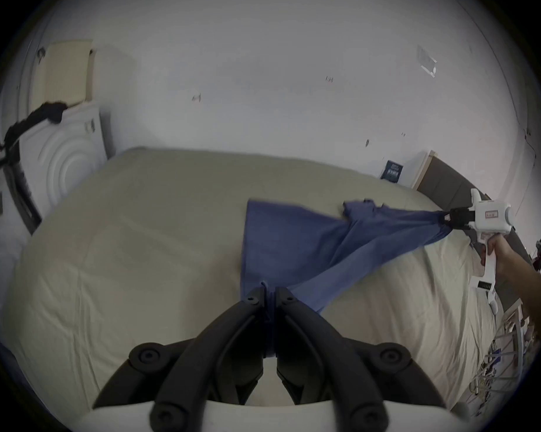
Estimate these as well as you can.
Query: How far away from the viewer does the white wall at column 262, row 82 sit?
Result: 64.2 centimeters
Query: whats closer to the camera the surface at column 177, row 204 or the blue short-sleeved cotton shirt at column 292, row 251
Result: The blue short-sleeved cotton shirt at column 292, row 251
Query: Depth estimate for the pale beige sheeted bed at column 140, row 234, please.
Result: 27.2 centimeters
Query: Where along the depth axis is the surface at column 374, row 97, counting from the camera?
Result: 66.6 centimeters
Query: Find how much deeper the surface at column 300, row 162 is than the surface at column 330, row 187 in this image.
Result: 17.7 centimeters
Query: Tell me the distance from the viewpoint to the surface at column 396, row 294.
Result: 26.3 centimeters
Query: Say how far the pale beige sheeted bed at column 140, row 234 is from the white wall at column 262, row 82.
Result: 81.2 centimeters
